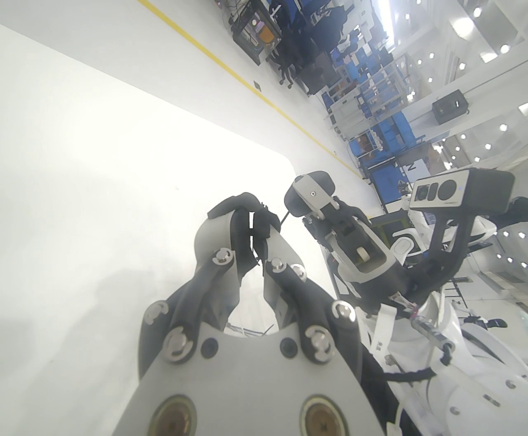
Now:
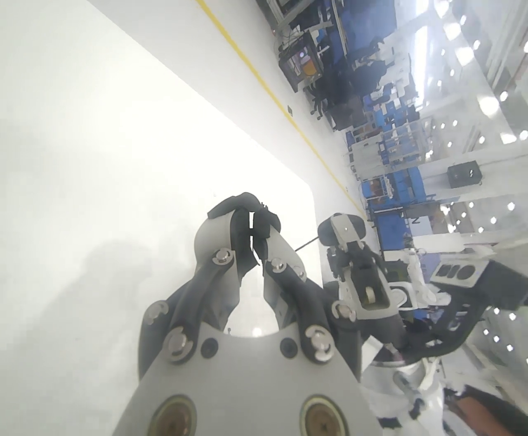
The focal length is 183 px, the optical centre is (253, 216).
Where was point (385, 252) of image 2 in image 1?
[387, 206]
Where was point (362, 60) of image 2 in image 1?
[320, 12]
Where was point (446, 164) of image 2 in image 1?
[430, 101]
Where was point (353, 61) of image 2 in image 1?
[311, 15]
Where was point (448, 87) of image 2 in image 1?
[417, 18]
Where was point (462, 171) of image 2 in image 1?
[447, 104]
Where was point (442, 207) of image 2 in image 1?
[434, 146]
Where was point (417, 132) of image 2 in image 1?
[394, 75]
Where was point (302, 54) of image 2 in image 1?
[254, 22]
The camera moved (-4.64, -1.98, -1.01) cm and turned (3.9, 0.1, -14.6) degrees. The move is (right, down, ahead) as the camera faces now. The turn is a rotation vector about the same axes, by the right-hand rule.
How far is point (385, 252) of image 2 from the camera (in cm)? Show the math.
In image 1: (387, 206)
Lens distortion: small
Without the rotation = (387, 206) rotated by (-3.9, -0.1, 14.6) degrees = (384, 253)
Shift in x = 384 - 385 = -1 px, too small to triangulate
Estimated depth: about 589.4 cm
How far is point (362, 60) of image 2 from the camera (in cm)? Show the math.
In image 1: (320, 12)
Lens distortion: small
Without the rotation = (320, 12) rotated by (-3.9, -0.1, 14.6) degrees = (360, 59)
Shift in x = 360 - 362 = -2 px, too small to triangulate
Estimated depth: about 305.8 cm
